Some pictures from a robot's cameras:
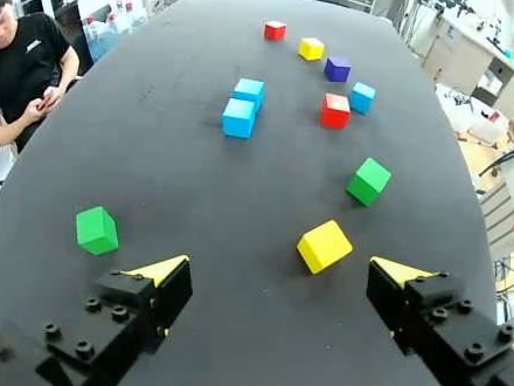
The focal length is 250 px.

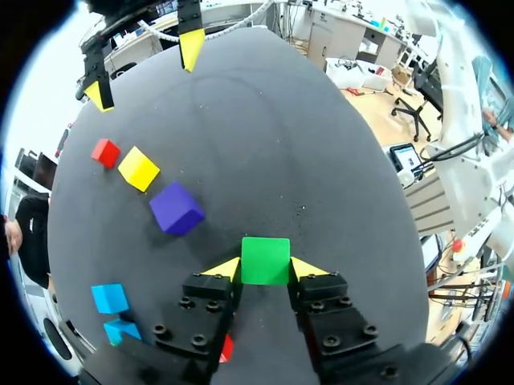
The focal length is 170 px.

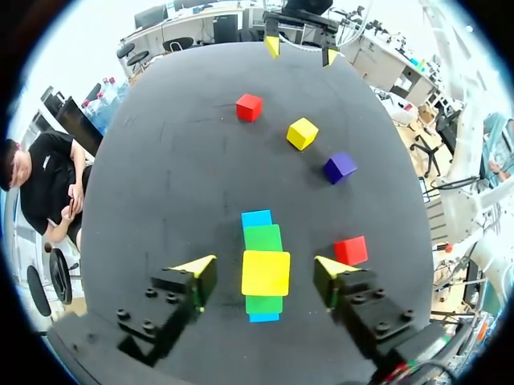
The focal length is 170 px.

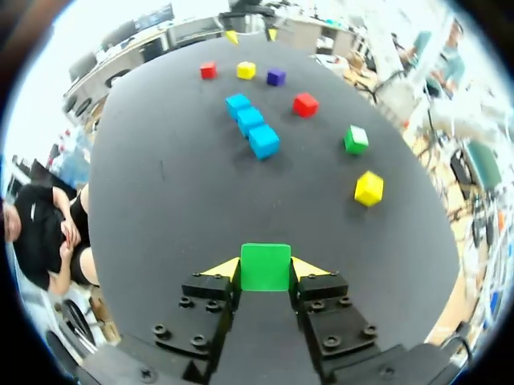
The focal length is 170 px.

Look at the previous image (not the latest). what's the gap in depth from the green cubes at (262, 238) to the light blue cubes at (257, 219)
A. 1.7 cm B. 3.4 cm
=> B.
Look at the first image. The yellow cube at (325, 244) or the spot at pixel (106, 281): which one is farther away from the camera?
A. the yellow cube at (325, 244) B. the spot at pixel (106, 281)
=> A.
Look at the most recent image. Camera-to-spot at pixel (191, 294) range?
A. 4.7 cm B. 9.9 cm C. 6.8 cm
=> C.
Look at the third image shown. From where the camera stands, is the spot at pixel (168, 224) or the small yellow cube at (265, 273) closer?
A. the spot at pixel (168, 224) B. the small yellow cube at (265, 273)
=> B.
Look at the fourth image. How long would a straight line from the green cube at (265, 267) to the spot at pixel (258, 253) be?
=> 1.0 cm
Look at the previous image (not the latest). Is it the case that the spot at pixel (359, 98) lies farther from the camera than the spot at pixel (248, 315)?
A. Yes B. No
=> A.
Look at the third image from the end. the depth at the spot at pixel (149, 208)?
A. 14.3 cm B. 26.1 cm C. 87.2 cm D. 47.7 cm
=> A.
